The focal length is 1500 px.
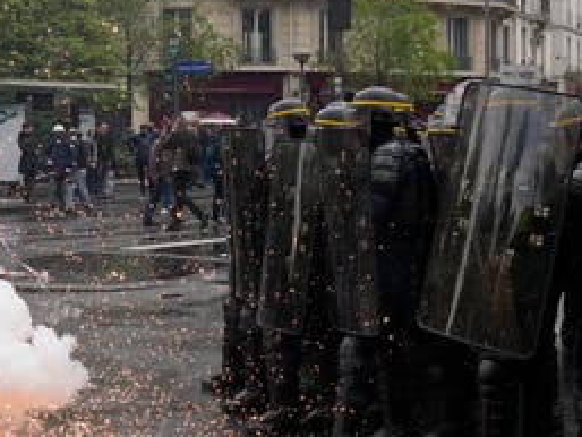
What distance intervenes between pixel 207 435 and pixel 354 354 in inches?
43.7

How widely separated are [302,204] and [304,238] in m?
0.16

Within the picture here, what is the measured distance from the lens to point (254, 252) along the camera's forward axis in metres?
7.97

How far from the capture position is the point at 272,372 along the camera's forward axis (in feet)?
25.0

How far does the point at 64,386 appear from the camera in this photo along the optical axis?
6.90 metres

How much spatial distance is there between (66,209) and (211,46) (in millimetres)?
20806

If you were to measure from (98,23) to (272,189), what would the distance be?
37124mm

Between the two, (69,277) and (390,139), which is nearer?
(390,139)

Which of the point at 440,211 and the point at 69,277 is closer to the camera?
the point at 440,211

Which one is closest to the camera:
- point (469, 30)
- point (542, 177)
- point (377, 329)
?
point (542, 177)

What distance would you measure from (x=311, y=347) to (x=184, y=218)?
1814 cm

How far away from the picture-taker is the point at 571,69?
246ft

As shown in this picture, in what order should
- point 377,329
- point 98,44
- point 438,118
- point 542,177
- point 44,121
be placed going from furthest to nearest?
point 98,44 > point 44,121 > point 438,118 > point 377,329 > point 542,177

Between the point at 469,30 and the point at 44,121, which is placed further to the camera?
the point at 469,30

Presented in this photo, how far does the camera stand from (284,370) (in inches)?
297

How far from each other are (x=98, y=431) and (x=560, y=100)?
3210mm

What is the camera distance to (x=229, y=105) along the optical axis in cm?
5306

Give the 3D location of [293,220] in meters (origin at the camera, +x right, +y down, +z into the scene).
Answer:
(0.01, 0.01, 7.32)

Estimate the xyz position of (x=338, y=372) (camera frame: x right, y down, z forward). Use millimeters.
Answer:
(234, 759, 7416)

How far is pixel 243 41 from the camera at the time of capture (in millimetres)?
53410

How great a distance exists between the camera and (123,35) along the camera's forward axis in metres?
46.6

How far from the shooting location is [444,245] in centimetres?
645

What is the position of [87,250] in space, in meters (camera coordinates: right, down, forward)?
(-2.59, 0.40, 19.03)
